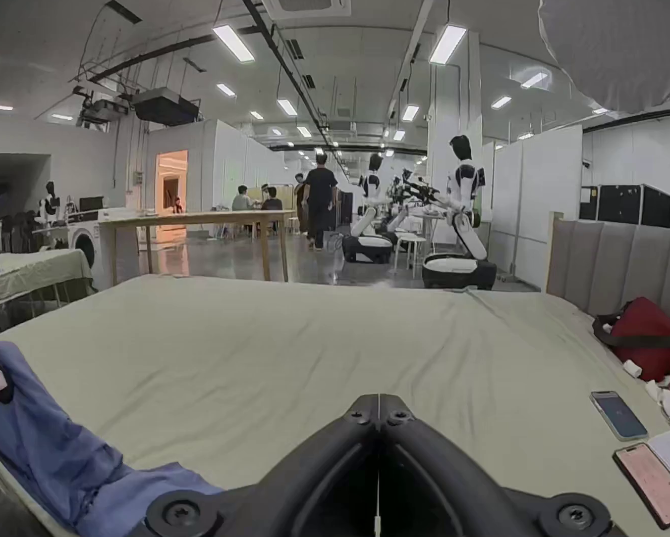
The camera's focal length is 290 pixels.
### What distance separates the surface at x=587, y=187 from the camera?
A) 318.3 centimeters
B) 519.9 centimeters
A) 318.3 centimeters

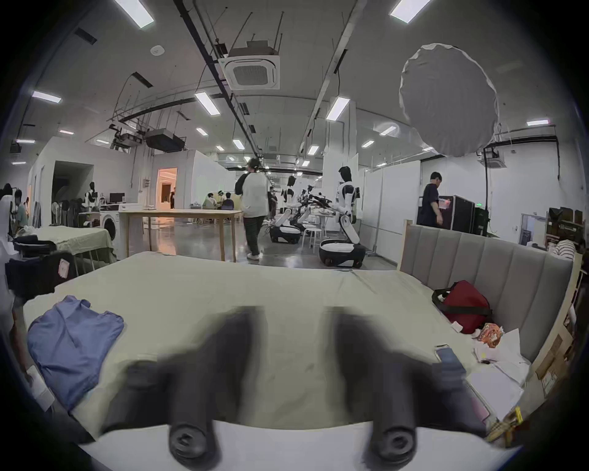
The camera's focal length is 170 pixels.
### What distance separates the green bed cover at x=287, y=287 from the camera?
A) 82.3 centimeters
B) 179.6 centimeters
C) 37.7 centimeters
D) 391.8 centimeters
A) 82.3 centimeters

